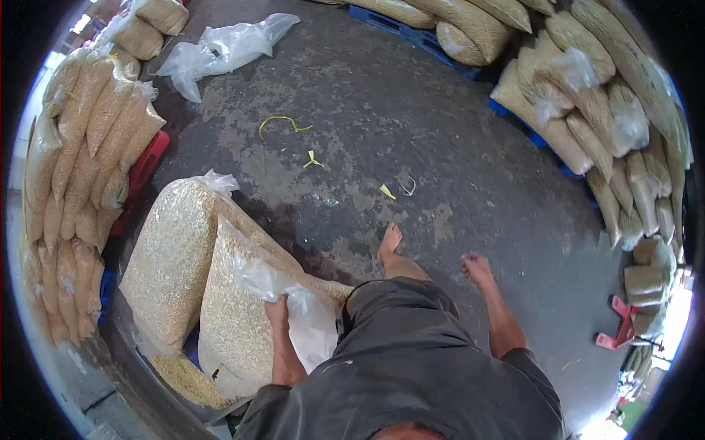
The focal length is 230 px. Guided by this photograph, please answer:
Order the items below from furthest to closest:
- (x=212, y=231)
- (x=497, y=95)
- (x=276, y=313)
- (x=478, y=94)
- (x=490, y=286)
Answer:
(x=478, y=94), (x=497, y=95), (x=212, y=231), (x=276, y=313), (x=490, y=286)

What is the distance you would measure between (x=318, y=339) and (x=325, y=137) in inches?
44.93

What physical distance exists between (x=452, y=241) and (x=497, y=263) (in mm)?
405

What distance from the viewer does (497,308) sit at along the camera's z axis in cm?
43.6

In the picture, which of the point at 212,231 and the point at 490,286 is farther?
the point at 212,231

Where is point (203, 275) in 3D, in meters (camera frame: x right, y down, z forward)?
(-0.679, 0.247, 0.833)

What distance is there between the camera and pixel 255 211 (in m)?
1.347

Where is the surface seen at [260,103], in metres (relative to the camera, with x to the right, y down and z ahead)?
(-0.673, -0.837, 1.359)

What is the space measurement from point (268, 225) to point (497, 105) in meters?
1.885

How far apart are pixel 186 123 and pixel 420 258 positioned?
2.079 metres

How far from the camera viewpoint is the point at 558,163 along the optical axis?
1.272 meters

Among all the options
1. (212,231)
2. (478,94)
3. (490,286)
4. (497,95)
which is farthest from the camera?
(478,94)

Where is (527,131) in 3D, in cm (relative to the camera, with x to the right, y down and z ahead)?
(141.3, -72.7, 133.6)

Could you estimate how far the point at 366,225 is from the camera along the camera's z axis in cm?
134.4

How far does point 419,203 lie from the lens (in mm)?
1331

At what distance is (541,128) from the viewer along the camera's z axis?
103.3 cm

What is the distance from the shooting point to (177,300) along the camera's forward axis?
758 millimetres

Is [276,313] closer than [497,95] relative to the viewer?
Yes

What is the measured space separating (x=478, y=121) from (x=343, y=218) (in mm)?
1205

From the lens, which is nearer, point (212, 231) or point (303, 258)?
point (212, 231)

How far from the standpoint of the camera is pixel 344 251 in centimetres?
132.6

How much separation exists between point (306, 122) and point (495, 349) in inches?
58.03

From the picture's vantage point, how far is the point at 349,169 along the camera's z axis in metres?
1.344
